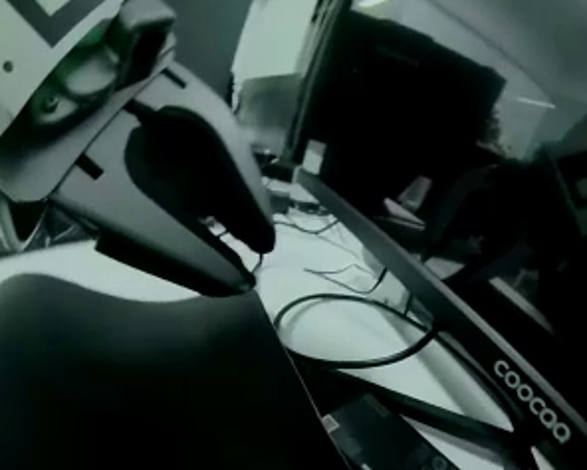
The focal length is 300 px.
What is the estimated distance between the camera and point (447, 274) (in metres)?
0.13

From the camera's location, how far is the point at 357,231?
21.7 centimetres

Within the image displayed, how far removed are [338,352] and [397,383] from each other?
60mm

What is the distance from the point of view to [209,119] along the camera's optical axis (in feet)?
0.55

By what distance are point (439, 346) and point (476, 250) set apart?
0.639 ft

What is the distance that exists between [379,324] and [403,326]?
0.03m

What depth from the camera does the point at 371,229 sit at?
19.9 centimetres

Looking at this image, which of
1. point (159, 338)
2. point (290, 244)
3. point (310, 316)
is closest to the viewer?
point (159, 338)

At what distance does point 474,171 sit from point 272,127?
2.554 feet

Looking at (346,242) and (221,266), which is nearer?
(221,266)

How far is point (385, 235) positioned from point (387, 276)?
160mm

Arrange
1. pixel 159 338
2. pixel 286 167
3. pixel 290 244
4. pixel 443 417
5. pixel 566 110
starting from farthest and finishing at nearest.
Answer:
pixel 286 167 → pixel 290 244 → pixel 159 338 → pixel 443 417 → pixel 566 110

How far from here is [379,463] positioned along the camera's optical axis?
12.3 cm

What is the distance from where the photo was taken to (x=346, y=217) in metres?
0.24

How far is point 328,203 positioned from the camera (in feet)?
0.87

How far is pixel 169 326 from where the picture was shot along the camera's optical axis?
0.772ft

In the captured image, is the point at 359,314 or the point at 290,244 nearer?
the point at 359,314

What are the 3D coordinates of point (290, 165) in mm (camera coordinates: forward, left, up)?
(646, 8, 138)

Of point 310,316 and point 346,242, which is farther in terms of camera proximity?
point 346,242

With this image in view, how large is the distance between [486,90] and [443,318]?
116mm

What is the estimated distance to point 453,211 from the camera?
0.14 m

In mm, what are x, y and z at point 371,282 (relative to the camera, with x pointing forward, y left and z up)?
(377, -98, -58)

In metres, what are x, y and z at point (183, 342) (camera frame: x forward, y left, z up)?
(0.220, 0.084, -0.073)
